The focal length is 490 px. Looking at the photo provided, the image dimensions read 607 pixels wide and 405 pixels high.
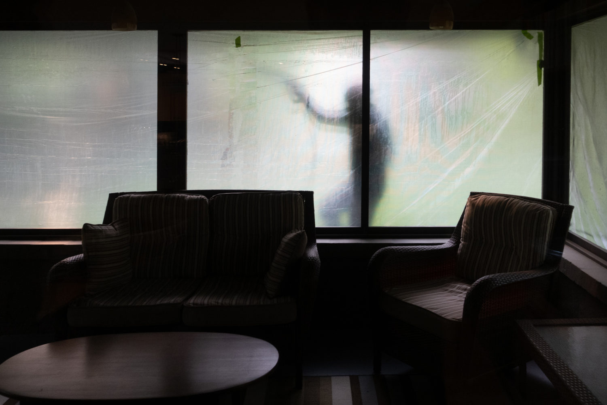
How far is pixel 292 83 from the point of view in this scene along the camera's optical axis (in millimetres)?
3291

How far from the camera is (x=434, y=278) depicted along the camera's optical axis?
2.75 metres

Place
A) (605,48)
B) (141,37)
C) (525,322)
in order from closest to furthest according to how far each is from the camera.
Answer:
(525,322) → (605,48) → (141,37)

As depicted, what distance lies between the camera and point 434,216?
3.37 metres

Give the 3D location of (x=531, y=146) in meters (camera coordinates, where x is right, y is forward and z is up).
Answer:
(1.51, 3.27, 0.37)

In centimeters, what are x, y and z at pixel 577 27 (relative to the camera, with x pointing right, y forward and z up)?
(159, 287, 101)

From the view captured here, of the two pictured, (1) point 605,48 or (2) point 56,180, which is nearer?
(1) point 605,48

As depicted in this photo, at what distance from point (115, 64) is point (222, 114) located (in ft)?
2.51

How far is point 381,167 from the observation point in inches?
132

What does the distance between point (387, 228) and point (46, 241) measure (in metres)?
2.24

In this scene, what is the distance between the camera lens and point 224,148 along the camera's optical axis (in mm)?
3328

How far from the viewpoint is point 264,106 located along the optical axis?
331cm

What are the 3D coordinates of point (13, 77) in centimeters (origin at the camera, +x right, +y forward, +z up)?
(-188, 320, 80)

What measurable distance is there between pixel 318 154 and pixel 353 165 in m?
0.25

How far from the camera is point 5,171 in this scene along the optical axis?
10.6ft

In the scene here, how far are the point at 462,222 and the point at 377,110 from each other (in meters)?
0.94

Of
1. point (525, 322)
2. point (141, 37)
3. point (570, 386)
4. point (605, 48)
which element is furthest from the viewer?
point (141, 37)

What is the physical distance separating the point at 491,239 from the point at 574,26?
137 centimetres

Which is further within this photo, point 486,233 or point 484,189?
point 484,189

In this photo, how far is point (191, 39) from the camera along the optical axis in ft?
10.7

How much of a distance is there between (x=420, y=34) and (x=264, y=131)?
3.97 feet

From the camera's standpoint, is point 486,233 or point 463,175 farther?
point 463,175

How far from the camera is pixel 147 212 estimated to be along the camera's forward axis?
2.90 metres
